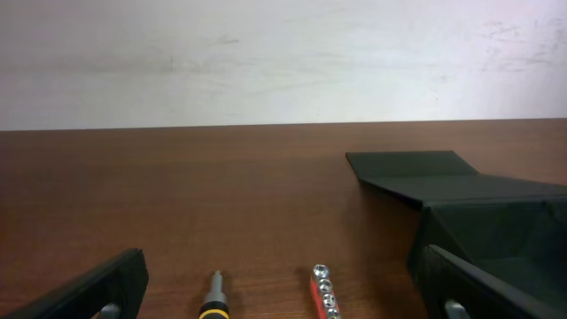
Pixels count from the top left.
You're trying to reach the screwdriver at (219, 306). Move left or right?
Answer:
Left
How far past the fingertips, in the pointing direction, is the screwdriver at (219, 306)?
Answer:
3.6 inches
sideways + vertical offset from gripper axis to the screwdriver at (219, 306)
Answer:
2.1 inches to the left, 5.7 inches down
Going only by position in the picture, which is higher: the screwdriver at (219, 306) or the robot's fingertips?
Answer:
The robot's fingertips
